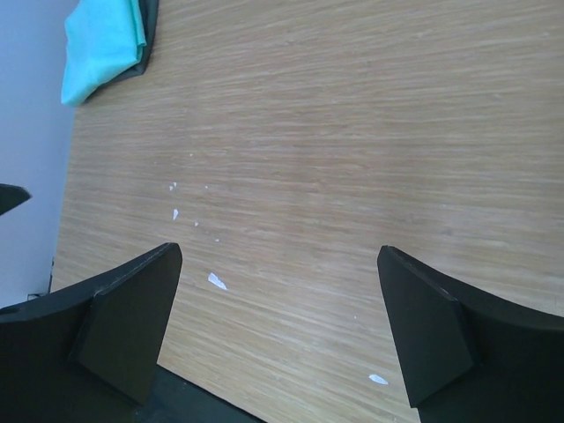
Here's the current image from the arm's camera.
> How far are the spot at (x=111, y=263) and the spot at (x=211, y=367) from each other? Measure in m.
0.267m.
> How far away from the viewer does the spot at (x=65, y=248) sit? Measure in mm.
671mm.
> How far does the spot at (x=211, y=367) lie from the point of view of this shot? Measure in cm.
44.8cm.
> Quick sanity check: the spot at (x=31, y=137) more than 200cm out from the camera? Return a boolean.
False
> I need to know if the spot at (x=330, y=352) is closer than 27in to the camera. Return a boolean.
True
